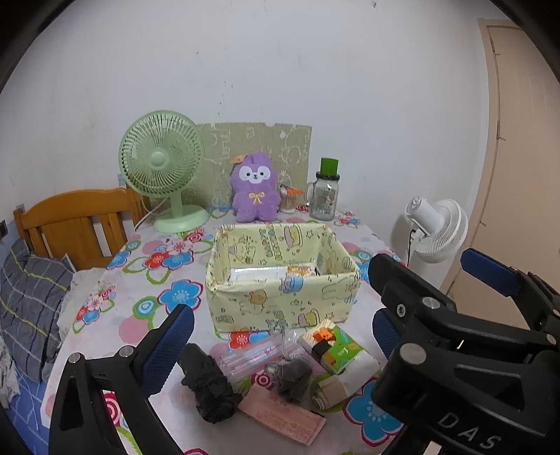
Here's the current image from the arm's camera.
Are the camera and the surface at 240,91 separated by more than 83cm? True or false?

False.

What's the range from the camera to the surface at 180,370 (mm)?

219mm.

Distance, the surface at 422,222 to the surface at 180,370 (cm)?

86.2cm.

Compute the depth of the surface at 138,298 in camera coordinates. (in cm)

31.9cm.

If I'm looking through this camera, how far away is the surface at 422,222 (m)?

0.699m.

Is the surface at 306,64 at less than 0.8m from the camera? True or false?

True.

